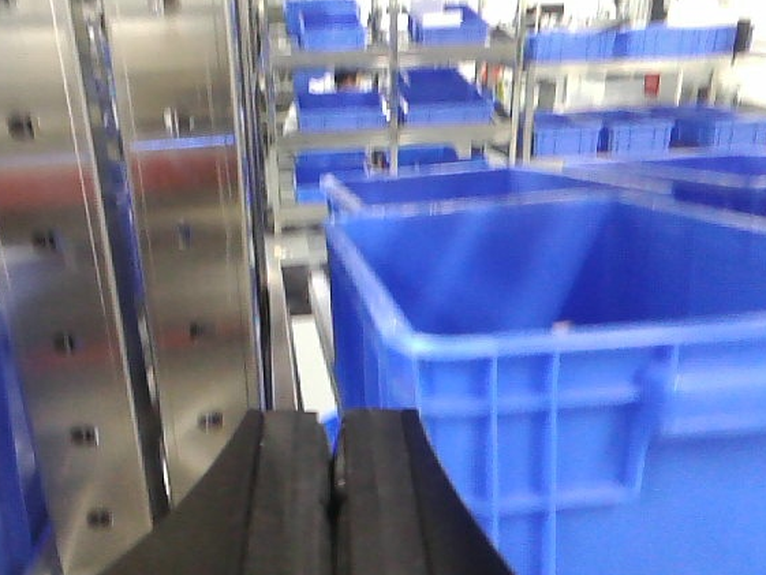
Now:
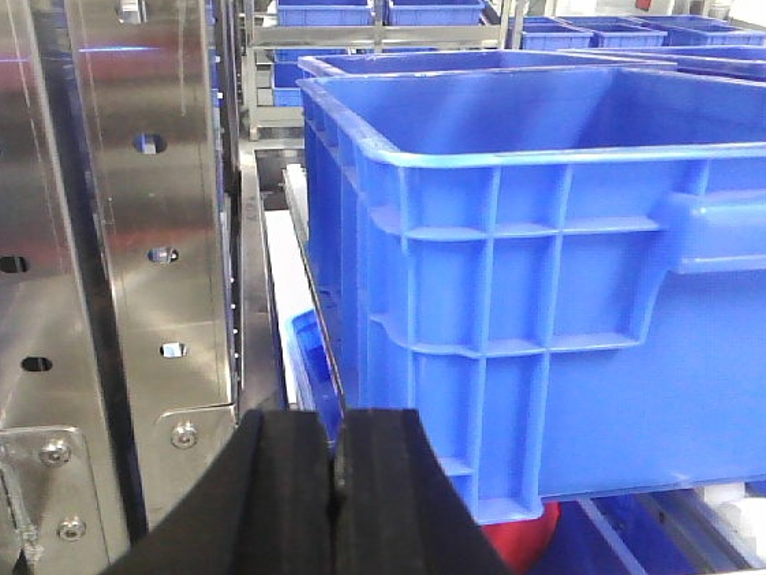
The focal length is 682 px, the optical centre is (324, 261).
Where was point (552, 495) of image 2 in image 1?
out of view
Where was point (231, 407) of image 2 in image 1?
hidden
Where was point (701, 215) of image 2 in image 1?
[673, 392]
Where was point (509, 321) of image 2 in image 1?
[517, 482]
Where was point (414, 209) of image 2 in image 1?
[426, 385]
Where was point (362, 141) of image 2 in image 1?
[380, 323]
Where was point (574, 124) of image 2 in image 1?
[578, 250]
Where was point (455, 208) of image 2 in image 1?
[461, 384]
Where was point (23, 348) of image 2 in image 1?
[90, 508]
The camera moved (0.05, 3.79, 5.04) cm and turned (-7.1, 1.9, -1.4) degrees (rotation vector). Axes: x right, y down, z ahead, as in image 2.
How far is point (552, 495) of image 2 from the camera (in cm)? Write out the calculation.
Same point in image 1: out of view, so can't triangulate
Depth ≈ 31.1 cm
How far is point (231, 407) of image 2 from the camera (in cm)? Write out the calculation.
Same point in image 1: hidden, so can't triangulate
Depth ≈ 33.3 cm
